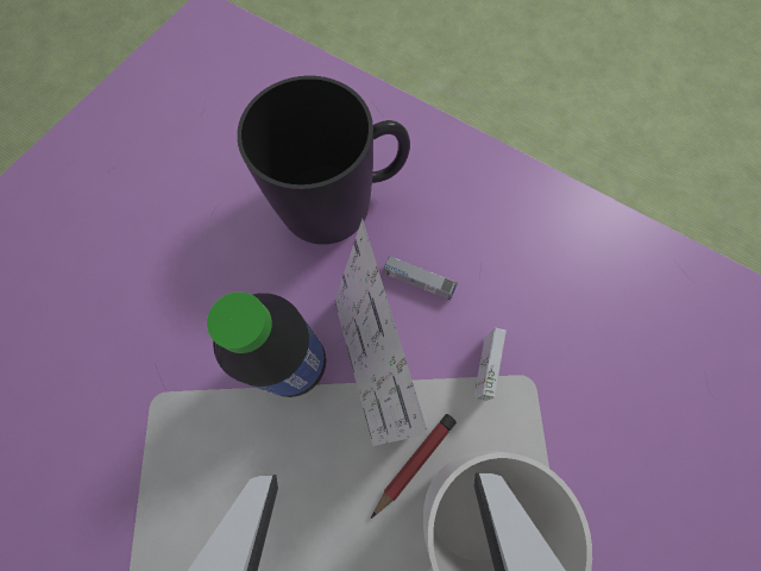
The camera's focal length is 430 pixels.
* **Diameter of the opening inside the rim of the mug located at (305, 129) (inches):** 3 inches
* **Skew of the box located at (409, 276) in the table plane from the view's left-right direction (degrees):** 23°
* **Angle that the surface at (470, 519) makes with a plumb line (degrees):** 90°
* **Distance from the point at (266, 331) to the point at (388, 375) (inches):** 3 inches
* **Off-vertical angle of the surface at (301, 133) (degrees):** 4°
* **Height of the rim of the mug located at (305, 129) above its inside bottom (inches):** 4 inches
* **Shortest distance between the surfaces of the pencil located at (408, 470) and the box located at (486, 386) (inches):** 1 inch
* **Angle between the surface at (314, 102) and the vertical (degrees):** 2°
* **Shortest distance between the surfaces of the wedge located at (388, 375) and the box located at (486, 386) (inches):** 2 inches
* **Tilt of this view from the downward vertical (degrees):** 19°
